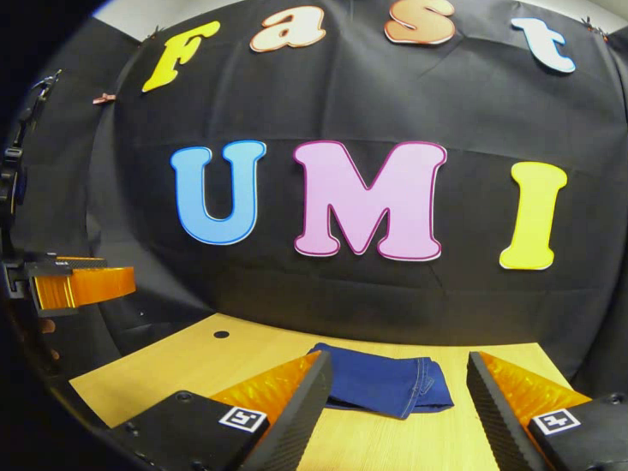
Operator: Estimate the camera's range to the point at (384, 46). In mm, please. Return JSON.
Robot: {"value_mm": 507}
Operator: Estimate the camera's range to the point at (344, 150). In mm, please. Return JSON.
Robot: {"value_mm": 595}
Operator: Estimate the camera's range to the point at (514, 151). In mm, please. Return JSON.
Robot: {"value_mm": 478}
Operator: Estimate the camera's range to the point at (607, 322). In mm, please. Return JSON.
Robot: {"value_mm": 431}
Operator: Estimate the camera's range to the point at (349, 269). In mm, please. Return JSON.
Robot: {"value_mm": 688}
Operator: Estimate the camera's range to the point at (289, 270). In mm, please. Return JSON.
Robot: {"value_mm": 748}
